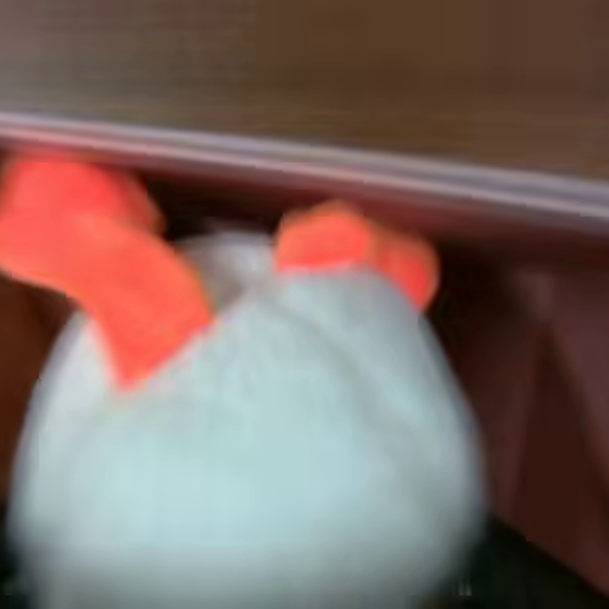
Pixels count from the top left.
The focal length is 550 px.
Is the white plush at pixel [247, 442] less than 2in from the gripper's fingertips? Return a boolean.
true
